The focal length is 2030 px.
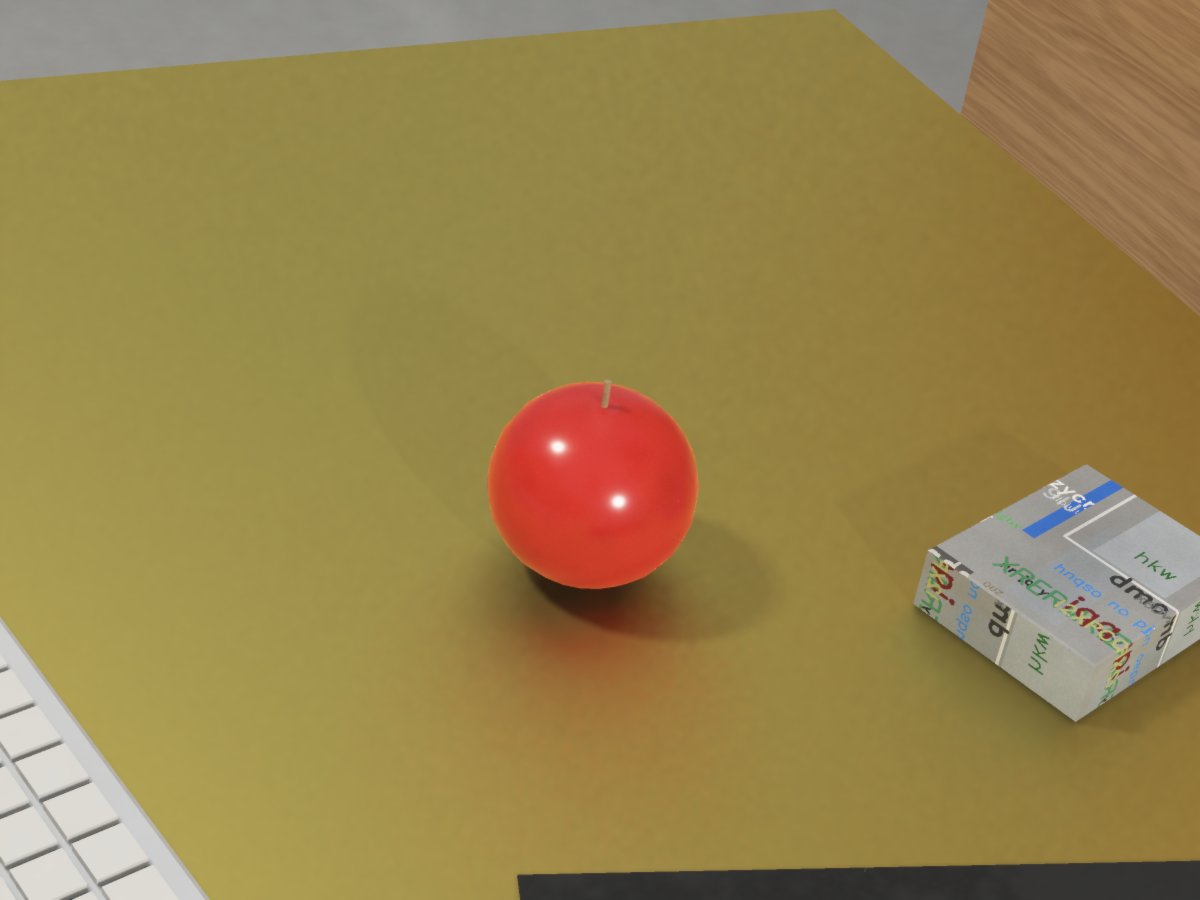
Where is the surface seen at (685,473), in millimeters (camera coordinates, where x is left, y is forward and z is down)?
(-30, 705, 8)

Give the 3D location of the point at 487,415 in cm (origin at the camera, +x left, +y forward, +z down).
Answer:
(4.5, 81.0, -1.4)

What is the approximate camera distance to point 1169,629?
2.359 ft

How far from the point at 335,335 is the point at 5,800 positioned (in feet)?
0.98

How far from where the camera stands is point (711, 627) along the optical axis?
0.72m

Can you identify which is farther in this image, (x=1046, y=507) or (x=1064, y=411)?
(x=1064, y=411)

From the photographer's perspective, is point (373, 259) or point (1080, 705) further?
point (373, 259)

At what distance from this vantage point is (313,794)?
0.63m

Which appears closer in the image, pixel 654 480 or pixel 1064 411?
pixel 654 480

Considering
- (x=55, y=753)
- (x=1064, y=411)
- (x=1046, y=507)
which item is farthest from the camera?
(x=1064, y=411)

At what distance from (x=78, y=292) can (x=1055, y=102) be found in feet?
2.03

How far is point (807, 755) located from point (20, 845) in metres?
0.25

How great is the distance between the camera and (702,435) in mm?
816

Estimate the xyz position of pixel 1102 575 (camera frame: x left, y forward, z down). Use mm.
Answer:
(-181, 728, 45)

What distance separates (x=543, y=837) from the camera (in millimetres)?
631

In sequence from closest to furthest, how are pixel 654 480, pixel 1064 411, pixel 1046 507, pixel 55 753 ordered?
pixel 55 753 → pixel 654 480 → pixel 1046 507 → pixel 1064 411

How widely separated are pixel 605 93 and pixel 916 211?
179 millimetres

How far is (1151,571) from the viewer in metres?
0.73

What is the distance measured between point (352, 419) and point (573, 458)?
14.1 centimetres

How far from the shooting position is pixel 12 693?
630mm

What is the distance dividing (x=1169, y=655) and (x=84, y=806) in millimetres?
385

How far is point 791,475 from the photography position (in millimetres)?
801

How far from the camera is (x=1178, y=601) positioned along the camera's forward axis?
0.72 metres
